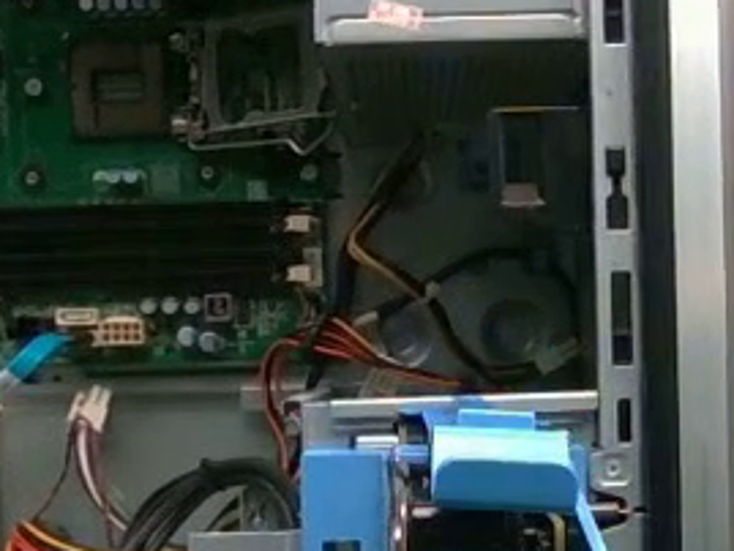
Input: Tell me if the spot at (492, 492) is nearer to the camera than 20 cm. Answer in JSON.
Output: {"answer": true}
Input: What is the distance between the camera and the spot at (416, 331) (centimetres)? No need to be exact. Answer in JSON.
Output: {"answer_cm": 46}
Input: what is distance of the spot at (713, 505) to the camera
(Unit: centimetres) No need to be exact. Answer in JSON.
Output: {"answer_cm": 47}
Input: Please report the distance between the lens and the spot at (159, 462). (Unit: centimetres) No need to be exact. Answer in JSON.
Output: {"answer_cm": 47}
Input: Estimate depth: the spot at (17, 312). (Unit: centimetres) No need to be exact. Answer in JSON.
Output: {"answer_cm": 46}
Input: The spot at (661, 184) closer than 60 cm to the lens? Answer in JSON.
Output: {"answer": true}
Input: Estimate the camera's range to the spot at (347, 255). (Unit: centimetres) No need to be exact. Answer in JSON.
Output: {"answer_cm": 45}
